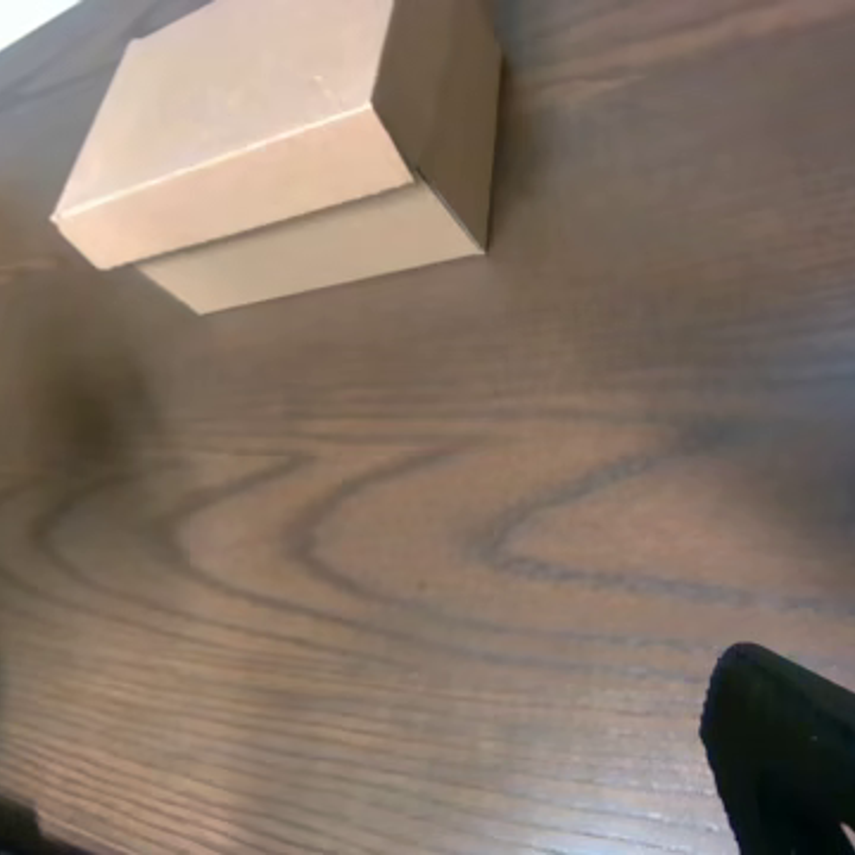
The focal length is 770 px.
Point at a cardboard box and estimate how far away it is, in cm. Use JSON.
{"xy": [281, 176], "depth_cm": 32.7}
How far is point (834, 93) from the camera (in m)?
0.304
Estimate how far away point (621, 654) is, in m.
0.274
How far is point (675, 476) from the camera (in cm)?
28.6
